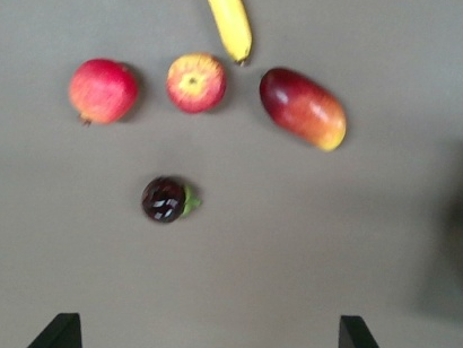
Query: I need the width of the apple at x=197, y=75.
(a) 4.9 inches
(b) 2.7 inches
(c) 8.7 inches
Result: b
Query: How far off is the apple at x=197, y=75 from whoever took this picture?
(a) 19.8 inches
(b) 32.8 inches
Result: a
